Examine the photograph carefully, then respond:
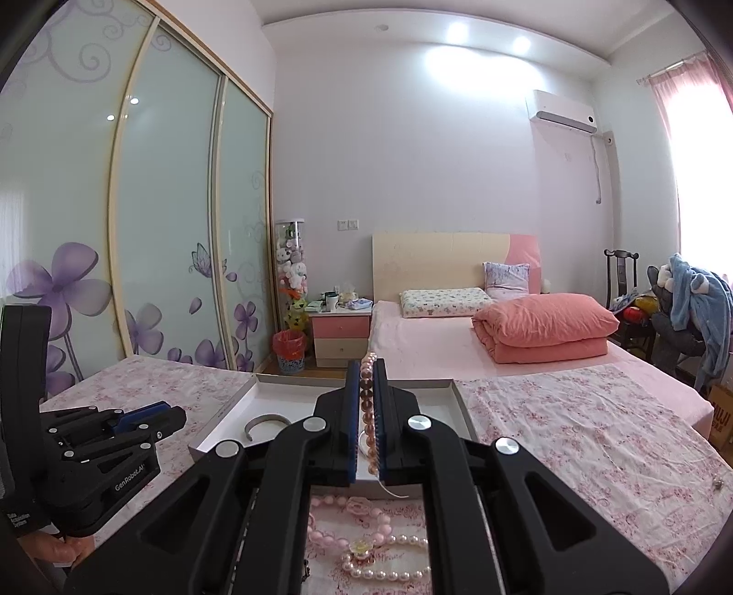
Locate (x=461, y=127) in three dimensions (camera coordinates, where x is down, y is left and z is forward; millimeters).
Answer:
(-1489, -833, 2059)

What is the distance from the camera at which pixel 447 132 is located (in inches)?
81.86

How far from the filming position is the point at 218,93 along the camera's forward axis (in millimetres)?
1289

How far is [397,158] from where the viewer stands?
2163mm

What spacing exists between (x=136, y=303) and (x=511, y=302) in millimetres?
1759

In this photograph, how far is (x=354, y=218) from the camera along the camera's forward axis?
2.284 metres

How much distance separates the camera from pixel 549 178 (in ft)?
6.783

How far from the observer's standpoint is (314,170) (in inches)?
87.72

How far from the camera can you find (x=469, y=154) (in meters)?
2.104

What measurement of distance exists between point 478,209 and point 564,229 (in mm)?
931

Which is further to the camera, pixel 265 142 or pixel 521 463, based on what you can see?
pixel 265 142

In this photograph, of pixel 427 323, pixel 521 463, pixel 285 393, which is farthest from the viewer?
pixel 427 323

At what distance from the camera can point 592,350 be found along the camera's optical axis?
1.013 meters

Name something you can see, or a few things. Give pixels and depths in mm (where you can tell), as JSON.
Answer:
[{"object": "tray", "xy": [228, 407], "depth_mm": 345}, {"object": "pink pearl bracelet", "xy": [369, 412]}]

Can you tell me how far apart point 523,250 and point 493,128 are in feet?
3.729

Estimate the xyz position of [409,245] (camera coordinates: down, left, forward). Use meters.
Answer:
(-0.413, -0.349, 2.225)

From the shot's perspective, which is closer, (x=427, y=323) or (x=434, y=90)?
(x=427, y=323)

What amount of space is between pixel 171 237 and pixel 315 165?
1.462 m
